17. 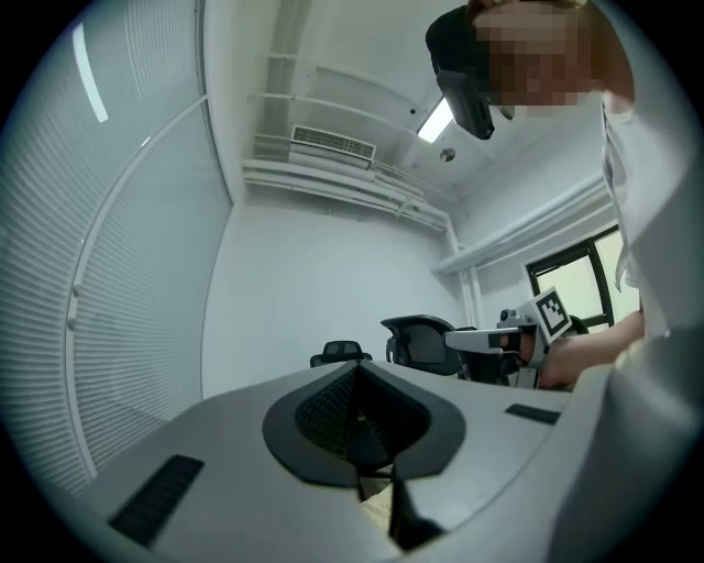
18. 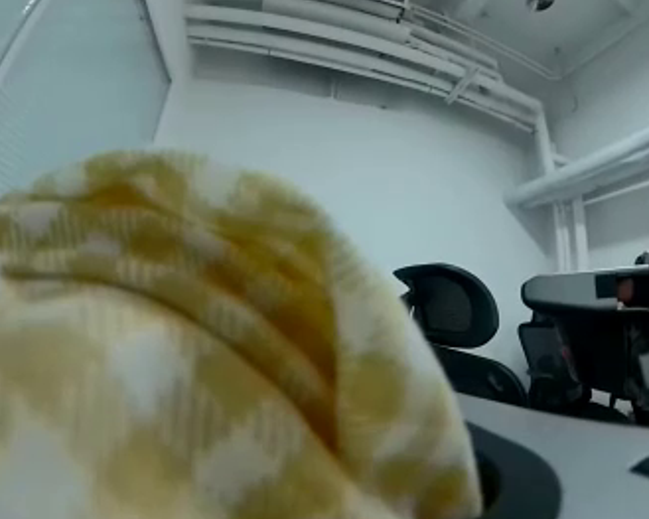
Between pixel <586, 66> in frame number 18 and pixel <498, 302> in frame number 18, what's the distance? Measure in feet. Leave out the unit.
7.4
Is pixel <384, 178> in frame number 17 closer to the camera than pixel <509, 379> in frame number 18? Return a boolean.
false
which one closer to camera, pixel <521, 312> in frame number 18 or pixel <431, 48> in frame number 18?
pixel <431, 48> in frame number 18
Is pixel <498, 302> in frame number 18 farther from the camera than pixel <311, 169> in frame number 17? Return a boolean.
true
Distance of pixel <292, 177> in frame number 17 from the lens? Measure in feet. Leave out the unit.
5.4
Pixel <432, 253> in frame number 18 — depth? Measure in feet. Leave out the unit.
6.9
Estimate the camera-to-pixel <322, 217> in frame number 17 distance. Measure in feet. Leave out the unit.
6.9
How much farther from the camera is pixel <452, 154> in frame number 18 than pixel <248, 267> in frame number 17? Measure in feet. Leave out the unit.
2.6
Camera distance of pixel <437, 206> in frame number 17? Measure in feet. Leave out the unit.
8.7
